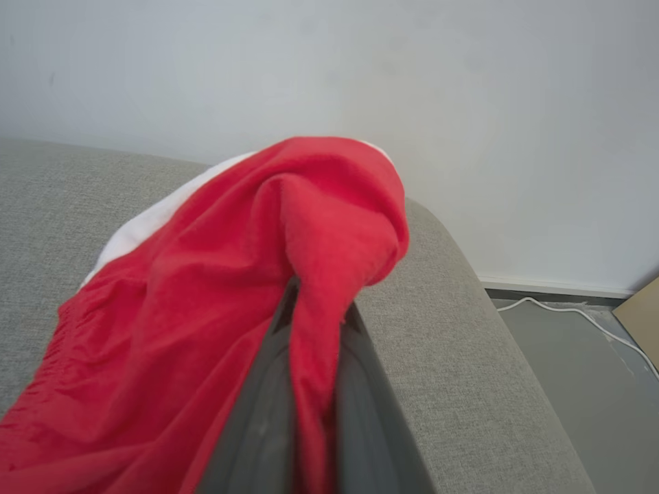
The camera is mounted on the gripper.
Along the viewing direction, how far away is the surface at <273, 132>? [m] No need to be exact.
0.47 meters
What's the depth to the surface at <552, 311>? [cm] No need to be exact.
88 centimeters
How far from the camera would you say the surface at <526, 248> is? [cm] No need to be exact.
76 centimeters
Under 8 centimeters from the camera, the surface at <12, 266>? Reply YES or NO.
NO
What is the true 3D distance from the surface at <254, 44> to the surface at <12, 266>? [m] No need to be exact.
0.34 meters
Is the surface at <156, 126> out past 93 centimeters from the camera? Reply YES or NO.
NO
